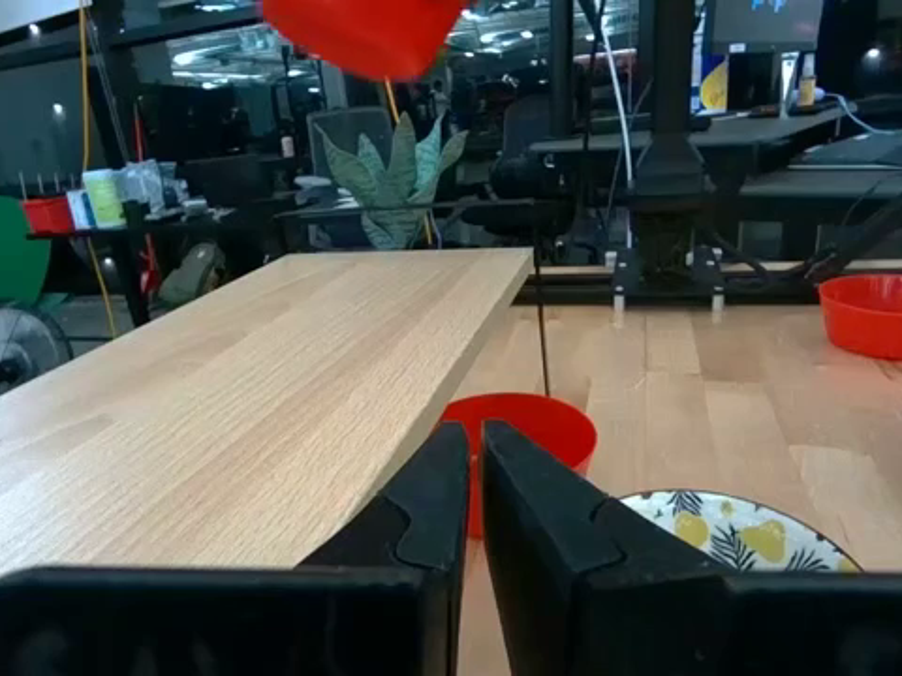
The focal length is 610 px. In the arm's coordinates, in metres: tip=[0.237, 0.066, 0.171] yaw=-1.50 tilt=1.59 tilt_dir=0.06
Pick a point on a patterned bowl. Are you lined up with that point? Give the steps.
Patterned bowl: at (754, 537)
Spot straight below the gripper: (488, 647)
Offset right in the picture ≈ 0.138 m
Offset up in the picture ≈ 0.146 m
Picture right, in the arm's axes = (cos(yaw), sin(yaw)) = (cos(-1.50), sin(-1.50)) = (0.071, -0.997)
Picture up, in the arm's axes = (-sin(yaw), cos(yaw)) = (0.997, 0.071)
Move = offset right × picture right + offset up × picture up = 0.138 × (0.071, -0.997) + 0.146 × (0.997, 0.071) = (0.155, -0.127) m
New position = tip + move = (0.237, 0.066) + (0.155, -0.127) = (0.392, -0.061) m
Distance to move = √(0.155² + (-0.127)²) = 0.200 m
Lined up (within 0.02 m)? 0.200 ≥ 0.02, so no
